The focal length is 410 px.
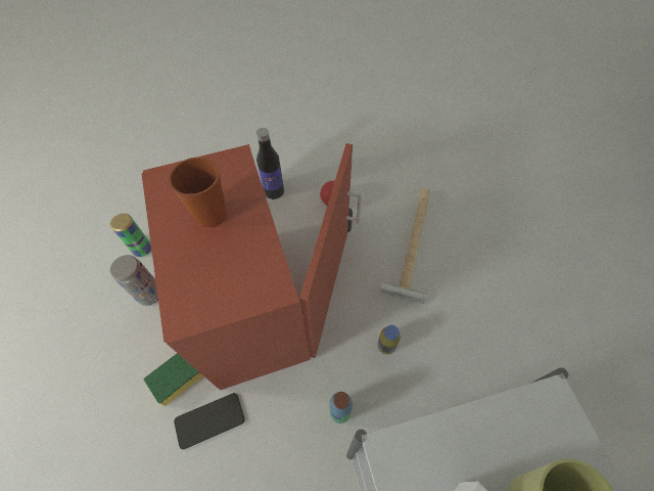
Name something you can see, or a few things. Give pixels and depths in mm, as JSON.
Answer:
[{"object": "hammer", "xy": [411, 258], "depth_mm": 1051}, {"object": "phone", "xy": [208, 420], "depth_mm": 875}, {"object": "bottle", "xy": [388, 340], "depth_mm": 886}, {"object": "jar", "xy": [135, 279], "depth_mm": 910}]

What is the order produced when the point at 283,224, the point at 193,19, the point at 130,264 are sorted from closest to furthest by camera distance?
the point at 130,264, the point at 283,224, the point at 193,19

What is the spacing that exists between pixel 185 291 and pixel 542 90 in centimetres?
136.3

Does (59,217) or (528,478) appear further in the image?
(59,217)

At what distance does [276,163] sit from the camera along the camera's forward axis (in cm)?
107.0

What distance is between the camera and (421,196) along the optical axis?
1.155 meters

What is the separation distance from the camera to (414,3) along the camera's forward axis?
1.685 metres

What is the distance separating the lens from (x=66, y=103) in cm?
140.0

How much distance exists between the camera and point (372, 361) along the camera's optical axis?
0.944 meters

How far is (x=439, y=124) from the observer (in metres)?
1.330

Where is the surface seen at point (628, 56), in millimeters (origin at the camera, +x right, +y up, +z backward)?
(1101, 688, -1494)

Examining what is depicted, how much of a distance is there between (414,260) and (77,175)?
1.027 metres

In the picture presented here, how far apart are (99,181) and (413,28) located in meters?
1.266

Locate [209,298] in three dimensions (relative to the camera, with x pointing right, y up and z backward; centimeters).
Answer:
(-18.7, -8.4, -65.6)

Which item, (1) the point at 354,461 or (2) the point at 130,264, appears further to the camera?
(2) the point at 130,264

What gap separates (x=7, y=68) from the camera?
1501mm

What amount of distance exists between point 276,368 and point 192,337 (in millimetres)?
332

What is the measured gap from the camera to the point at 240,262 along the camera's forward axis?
0.689 m
